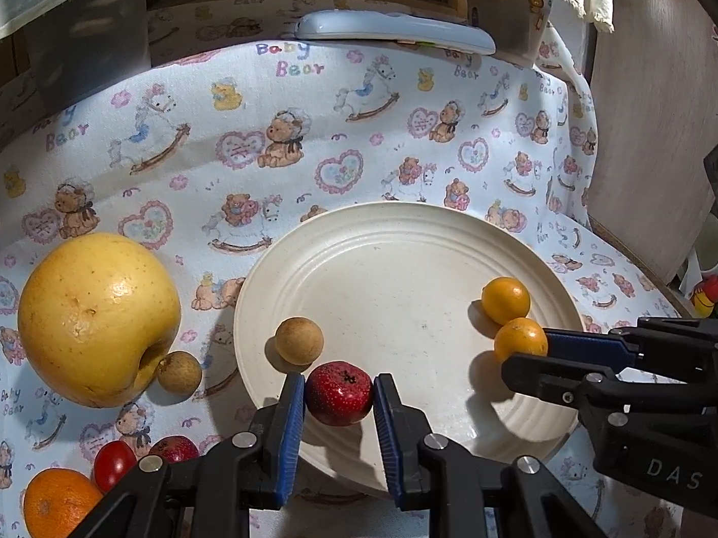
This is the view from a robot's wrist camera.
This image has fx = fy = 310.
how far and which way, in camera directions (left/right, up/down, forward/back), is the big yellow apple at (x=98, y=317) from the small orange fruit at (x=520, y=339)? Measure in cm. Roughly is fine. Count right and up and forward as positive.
[-18, +1, -3]
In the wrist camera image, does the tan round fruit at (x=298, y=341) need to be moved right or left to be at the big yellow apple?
left
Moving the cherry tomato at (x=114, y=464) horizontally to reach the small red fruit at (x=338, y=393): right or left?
right
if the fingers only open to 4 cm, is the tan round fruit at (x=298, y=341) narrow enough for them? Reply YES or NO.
YES
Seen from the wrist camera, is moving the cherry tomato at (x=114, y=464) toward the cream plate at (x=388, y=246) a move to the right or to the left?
right
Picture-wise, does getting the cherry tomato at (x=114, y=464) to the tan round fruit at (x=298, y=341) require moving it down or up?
up
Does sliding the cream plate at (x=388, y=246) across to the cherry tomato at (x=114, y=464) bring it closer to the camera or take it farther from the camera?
closer
